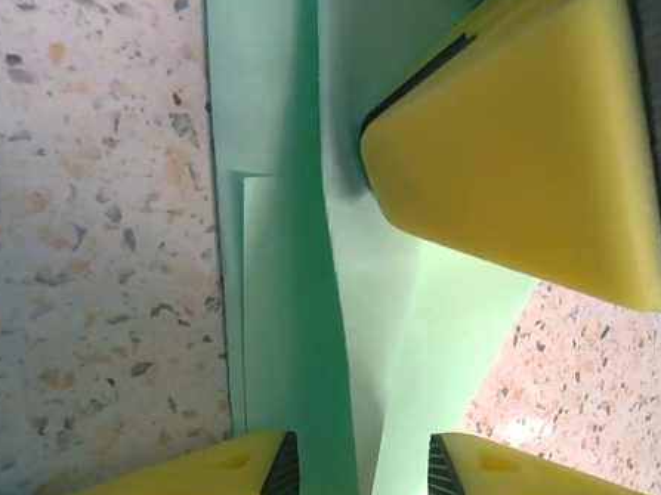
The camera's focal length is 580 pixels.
Estimate, in the real 3D scene, the distance from pixel (499, 194) to the sheet located at (271, 42). Give it in centimeters. -> 4.7
Estimate how far from the lens the sheet located at (271, 42) is. Give it in centimeters. -> 9.2
what's the real distance pixel (121, 12) to pixel (327, 399)
Give it in centimeters. -> 7.0
Range to pixel (499, 194), in centimeters? -> 6.7
Relative to the camera, is pixel (327, 399) nearer than pixel (49, 55)? Answer yes or no. -> no
